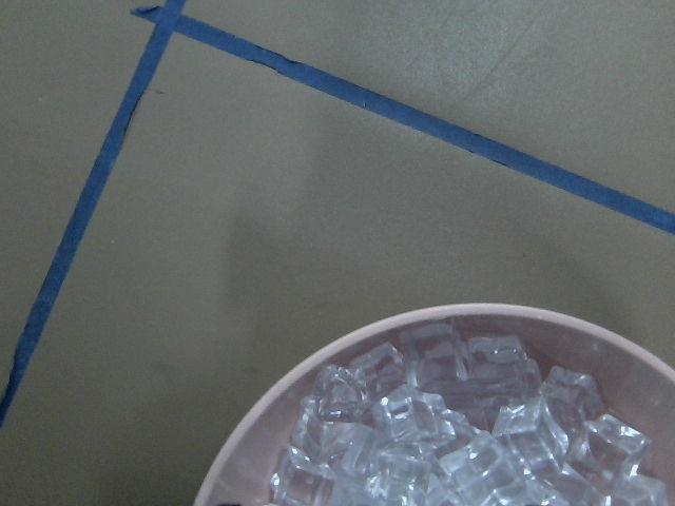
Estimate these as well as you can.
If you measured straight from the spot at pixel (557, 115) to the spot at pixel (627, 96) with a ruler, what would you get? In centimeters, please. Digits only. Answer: 3.9
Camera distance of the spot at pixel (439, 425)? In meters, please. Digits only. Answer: 0.203
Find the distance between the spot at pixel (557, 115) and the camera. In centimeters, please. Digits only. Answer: 25.9
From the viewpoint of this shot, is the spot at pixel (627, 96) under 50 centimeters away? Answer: Yep.
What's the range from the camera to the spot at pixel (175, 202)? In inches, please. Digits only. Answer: 10.2
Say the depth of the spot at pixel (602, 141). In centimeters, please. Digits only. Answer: 25.9
